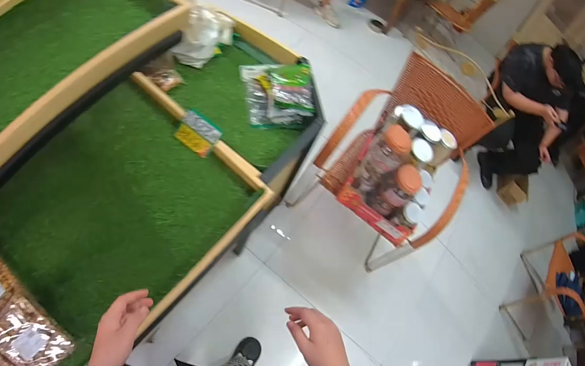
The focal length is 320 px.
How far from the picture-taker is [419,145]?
1055mm

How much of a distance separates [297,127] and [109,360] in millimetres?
949

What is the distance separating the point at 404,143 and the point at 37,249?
1135mm

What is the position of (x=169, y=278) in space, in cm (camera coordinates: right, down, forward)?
(-30.5, 24.0, 73.5)

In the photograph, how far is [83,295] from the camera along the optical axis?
63.5 cm

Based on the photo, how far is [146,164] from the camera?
0.815 m

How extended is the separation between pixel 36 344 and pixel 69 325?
4.36 inches

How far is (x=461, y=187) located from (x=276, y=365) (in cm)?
109.6

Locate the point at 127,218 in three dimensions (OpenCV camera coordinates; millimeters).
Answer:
(-429, 89, 751)

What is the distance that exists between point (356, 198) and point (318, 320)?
2.391ft

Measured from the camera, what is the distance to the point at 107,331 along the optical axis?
322 mm

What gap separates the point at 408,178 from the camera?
3.342 ft

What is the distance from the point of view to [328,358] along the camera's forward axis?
15.96 inches

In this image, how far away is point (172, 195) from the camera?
817 mm

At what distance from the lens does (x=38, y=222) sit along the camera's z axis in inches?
25.58

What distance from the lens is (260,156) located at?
3.326 feet

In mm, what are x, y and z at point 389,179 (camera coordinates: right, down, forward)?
(335, -17, 1066)
